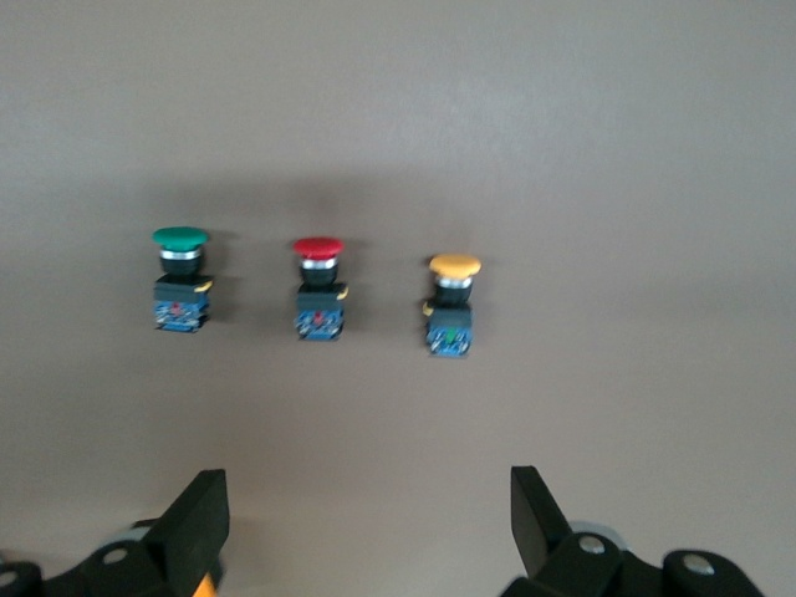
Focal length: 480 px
Which direction, left or right from the camera's perspective, does the yellow cap seen at (x=452, y=266) travel if someone pushes it directly toward the red-capped button seen at (x=316, y=248)?
A: right
B: left
B
To push the green-capped button seen at (x=180, y=239) aside, should the gripper travel along the right or left part of the frame?
A: left
B: right
A
To bring the red-capped button seen at (x=316, y=248) toward the yellow cap seen at (x=452, y=266), should the gripper drag it rightward in the image?
A: yes
B: no
A
In the camera view, which side of the green-capped button seen at (x=180, y=239), left or right, faces away from the gripper?
A: right
B: left
B
